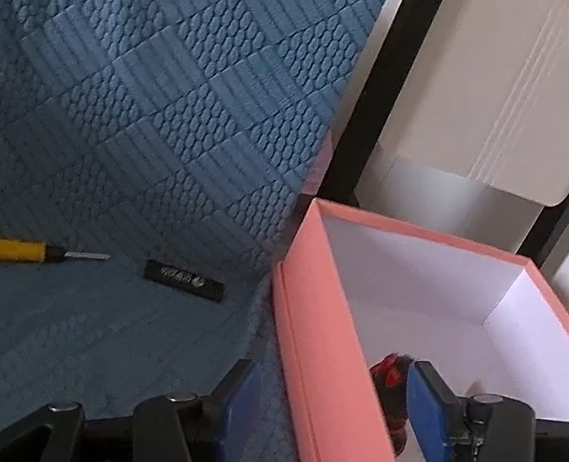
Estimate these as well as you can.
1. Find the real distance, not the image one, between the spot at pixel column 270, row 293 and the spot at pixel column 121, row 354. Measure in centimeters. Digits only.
19.5
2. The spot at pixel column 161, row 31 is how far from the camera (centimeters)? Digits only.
45.8
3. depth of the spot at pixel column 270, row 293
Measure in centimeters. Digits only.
59.7
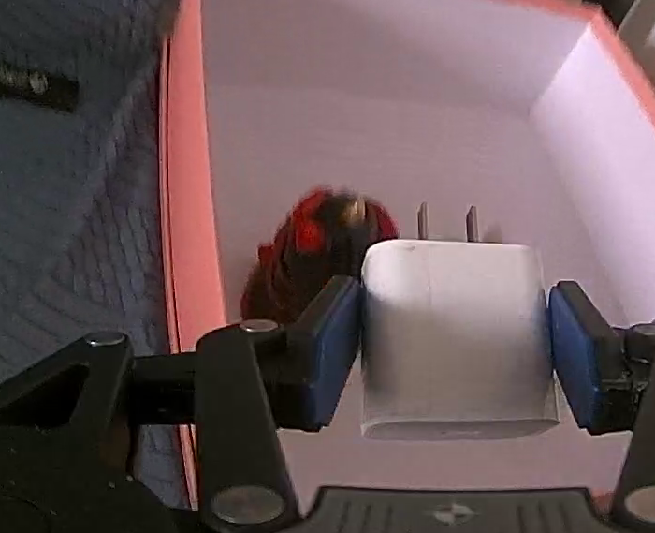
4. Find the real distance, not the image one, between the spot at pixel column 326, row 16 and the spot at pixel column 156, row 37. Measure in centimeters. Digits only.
11.7
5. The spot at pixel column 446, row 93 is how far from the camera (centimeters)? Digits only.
52.6
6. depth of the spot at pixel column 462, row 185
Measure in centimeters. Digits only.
49.8
